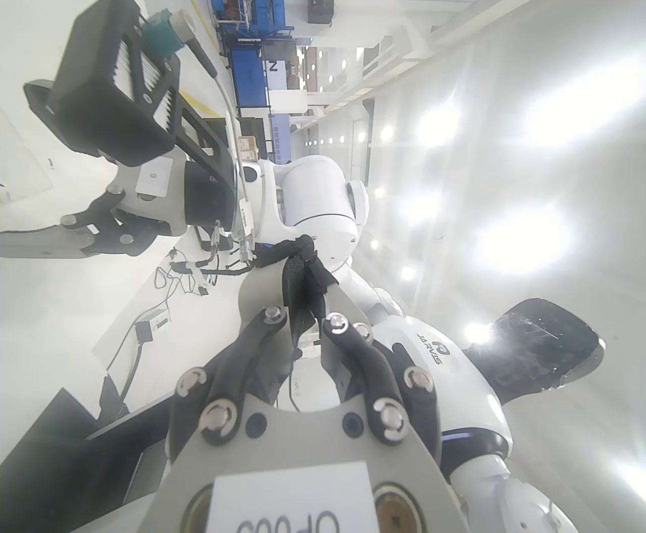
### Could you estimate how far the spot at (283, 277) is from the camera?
0.11 metres.

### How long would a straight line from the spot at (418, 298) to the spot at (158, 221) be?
5.50 metres.

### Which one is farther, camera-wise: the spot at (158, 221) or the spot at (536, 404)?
The spot at (536, 404).

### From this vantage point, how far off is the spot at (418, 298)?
5.01 metres.

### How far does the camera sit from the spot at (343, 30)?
4.71 metres.

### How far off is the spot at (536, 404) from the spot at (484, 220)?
2.76 metres.

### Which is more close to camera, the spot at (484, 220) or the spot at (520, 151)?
The spot at (520, 151).

